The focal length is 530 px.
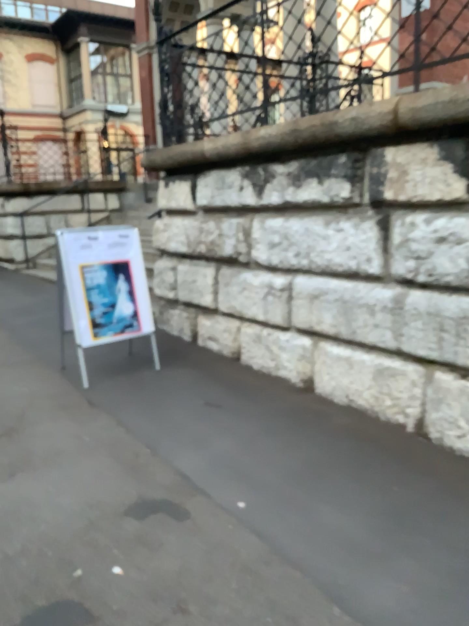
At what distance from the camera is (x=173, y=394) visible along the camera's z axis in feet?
12.5

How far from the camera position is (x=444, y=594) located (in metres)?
1.90

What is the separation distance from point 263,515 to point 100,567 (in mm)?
728

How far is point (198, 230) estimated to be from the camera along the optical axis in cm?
488

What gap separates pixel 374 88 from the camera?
3207 millimetres

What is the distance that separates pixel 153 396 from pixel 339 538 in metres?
1.90

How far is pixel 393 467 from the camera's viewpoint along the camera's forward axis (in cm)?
275

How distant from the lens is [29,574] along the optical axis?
2043 millimetres

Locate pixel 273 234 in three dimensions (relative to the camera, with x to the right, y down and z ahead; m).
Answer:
(0.30, -0.54, 4.00)

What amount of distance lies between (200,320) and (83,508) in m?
2.59

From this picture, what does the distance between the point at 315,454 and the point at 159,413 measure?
3.67 feet

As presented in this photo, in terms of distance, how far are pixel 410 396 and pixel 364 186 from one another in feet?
4.33

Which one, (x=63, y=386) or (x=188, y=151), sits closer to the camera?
(x=63, y=386)

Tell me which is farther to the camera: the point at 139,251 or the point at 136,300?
the point at 139,251

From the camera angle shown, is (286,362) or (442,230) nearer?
(442,230)

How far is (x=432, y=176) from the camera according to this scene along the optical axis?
2893 mm

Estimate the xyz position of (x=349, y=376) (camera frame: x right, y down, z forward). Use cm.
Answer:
(77, 47, 349)

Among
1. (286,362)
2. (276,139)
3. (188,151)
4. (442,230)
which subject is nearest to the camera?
(442,230)

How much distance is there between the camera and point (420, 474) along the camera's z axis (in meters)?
2.68

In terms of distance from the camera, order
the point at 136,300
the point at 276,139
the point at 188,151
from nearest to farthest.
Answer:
the point at 276,139, the point at 136,300, the point at 188,151

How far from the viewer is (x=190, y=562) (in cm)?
209

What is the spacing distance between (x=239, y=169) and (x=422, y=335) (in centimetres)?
211

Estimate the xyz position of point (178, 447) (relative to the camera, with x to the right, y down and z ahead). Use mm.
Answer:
(-315, 806, 3014)
